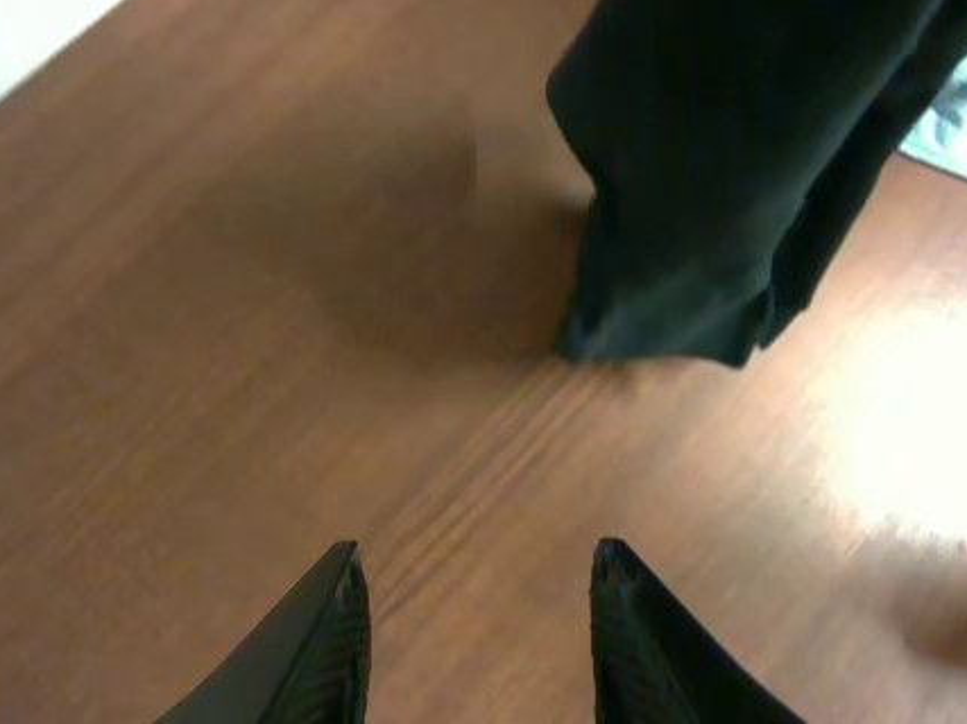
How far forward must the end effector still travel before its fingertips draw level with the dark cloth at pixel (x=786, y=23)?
183 mm

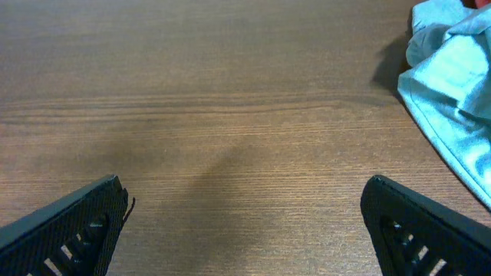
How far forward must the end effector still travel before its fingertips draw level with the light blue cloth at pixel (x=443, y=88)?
151 mm

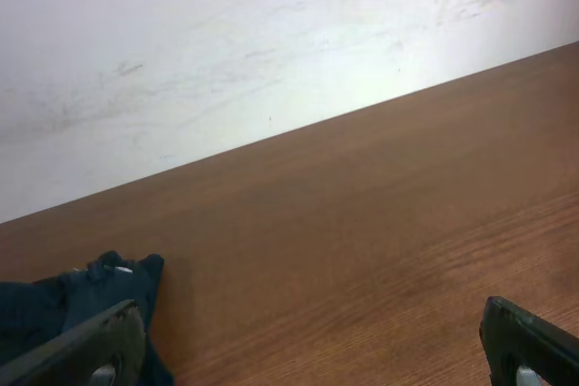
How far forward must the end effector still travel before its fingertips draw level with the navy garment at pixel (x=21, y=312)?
160 mm

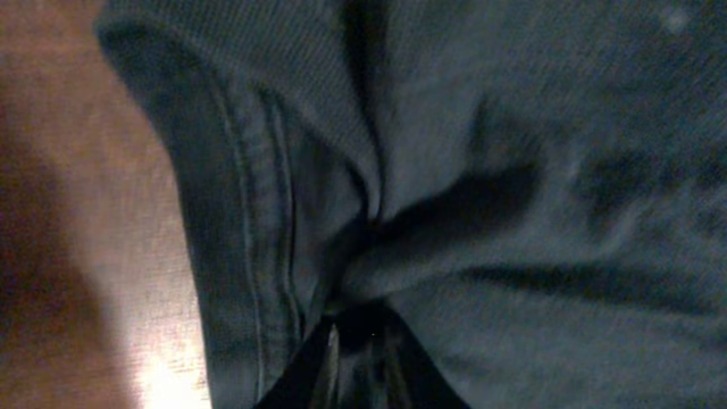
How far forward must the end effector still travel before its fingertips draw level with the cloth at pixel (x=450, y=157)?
23 mm

